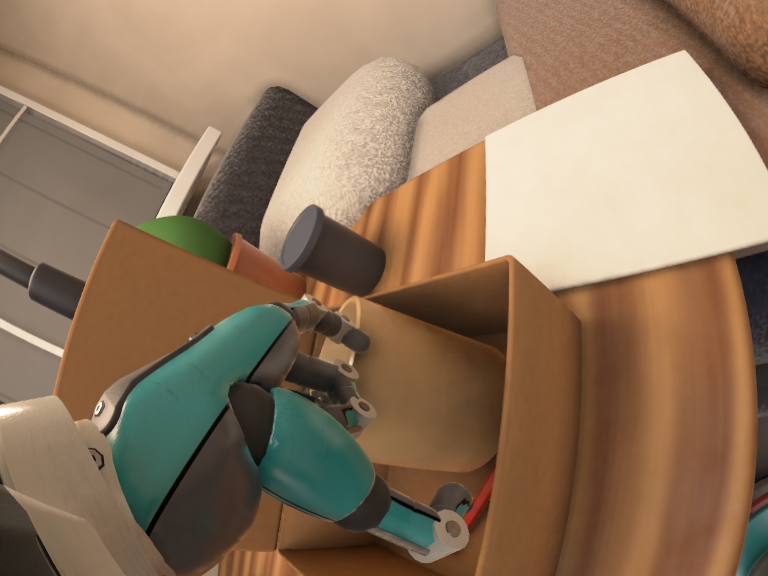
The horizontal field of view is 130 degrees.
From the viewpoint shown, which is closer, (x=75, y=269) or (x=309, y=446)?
(x=309, y=446)

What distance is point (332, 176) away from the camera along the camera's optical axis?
45.6 centimetres

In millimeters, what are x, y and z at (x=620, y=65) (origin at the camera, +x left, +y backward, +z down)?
(-241, -233, -227)

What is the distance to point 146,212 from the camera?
87.1cm

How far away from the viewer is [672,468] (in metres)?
0.106

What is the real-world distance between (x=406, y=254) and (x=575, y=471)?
0.253 metres

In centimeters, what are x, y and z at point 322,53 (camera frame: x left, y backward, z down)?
(16.5, -74.9, -62.9)

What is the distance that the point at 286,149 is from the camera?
0.837 m

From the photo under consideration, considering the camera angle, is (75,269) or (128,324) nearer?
(128,324)

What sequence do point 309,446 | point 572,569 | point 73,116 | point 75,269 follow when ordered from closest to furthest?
point 309,446
point 572,569
point 75,269
point 73,116

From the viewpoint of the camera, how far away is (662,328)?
0.455 feet

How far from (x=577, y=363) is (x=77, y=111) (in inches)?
60.95

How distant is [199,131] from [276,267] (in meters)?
0.975

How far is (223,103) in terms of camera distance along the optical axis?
931mm

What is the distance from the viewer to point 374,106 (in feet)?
1.648

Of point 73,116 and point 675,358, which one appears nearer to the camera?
point 675,358

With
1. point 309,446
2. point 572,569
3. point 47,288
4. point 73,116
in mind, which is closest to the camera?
point 309,446

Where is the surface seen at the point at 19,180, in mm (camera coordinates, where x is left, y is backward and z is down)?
(1125, -566, -332)

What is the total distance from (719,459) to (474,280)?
15.8cm

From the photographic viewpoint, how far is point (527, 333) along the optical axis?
0.125 meters

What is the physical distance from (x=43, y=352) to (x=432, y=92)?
1193 millimetres

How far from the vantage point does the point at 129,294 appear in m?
0.153

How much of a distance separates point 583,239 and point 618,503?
15.9 centimetres
